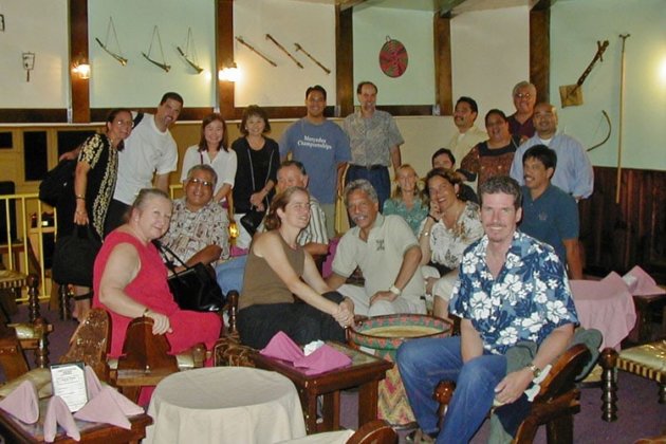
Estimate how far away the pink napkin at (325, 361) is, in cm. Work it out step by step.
Endpoints: (293, 366), (345, 353)
Actual size ≈ 20.9 cm
Apparent size = √((345 − 293)² + (366 − 353)²) = 54 px
Focal length ≈ 890 px
Depth = focal length × actual size / apparent size = 890 × 20.9 / 54 = 344.5 cm
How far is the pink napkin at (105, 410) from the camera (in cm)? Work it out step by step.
Endpoints: (90, 400), (130, 428)
Actual size ≈ 15.9 cm
Apparent size = √((130 − 90)² + (428 − 400)²) = 49 px
Depth = focal length × actual size / apparent size = 890 × 15.9 / 49 = 288.8 cm
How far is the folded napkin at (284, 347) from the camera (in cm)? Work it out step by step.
Endpoints: (273, 336), (299, 360)
Actual size ≈ 14.3 cm
Apparent size = √((299 − 273)² + (360 − 336)²) = 35 px
Depth = focal length × actual size / apparent size = 890 × 14.3 / 35 = 363.6 cm
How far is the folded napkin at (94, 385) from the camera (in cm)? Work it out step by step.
Endpoints: (86, 365), (90, 400)
Actual size ≈ 11.9 cm
Apparent size = √((90 − 86)² + (400 − 365)²) = 35 px
Depth = focal length × actual size / apparent size = 890 × 11.9 / 35 = 302.6 cm
